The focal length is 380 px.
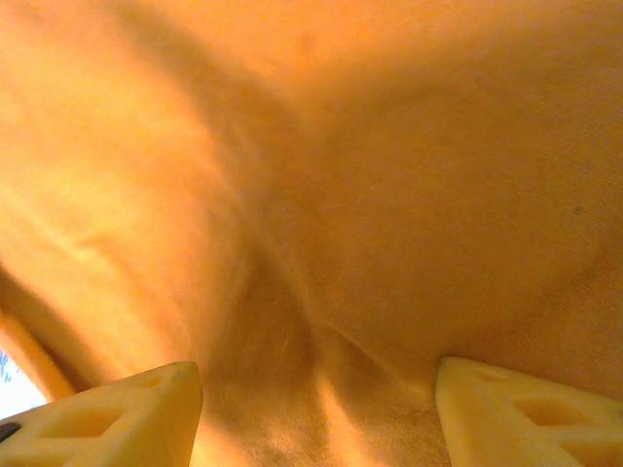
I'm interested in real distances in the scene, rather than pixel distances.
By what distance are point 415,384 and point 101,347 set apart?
104 millimetres

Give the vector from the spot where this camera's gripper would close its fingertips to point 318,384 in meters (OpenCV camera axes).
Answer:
(0.000, 0.005, 0.008)

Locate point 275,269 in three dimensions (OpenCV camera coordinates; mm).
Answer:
(-11, 10, 104)

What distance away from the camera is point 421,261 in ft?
0.31

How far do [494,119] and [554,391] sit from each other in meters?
0.06

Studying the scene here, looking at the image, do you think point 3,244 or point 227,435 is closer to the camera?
point 227,435

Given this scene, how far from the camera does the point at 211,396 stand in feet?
0.36

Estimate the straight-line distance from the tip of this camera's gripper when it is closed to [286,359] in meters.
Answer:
0.01

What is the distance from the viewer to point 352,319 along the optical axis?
0.315 feet

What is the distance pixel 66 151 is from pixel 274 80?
0.268 feet

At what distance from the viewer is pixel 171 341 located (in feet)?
0.39

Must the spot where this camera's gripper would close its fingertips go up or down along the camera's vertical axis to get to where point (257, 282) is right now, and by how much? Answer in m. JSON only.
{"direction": "up", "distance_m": 0.022}

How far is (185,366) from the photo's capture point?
86mm

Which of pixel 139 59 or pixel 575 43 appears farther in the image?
pixel 139 59

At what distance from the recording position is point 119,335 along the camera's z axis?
12.5 cm

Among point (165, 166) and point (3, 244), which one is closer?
point (165, 166)

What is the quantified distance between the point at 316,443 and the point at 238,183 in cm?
7.5

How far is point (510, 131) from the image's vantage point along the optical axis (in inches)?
3.30

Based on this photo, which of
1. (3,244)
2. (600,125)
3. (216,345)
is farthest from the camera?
(3,244)

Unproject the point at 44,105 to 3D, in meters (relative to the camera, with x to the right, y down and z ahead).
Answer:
(-0.095, -0.045, 0.132)

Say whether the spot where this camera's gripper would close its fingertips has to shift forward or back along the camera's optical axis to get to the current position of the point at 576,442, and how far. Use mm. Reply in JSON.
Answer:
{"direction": "back", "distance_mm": 35}

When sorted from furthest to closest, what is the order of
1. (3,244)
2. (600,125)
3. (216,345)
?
(3,244), (216,345), (600,125)

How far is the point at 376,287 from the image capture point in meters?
0.10

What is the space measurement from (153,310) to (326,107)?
0.269 ft

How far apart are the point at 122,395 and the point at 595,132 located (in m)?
0.11

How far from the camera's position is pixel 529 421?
0.06 m

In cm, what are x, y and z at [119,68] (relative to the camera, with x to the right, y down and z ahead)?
(-6.1, -5.1, 11.7)
